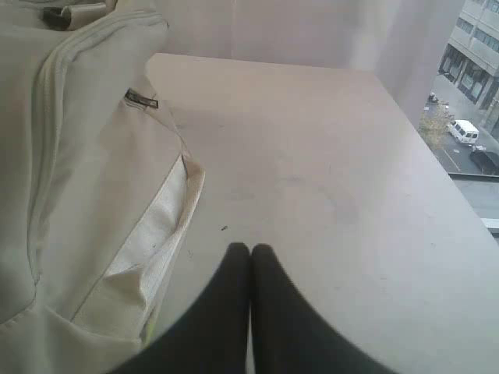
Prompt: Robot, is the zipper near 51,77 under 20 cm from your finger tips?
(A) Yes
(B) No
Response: (A)

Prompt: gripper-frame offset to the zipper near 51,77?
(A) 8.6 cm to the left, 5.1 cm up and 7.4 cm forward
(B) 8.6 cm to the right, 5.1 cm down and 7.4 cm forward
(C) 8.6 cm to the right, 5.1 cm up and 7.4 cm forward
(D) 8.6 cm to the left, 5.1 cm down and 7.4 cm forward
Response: (A)

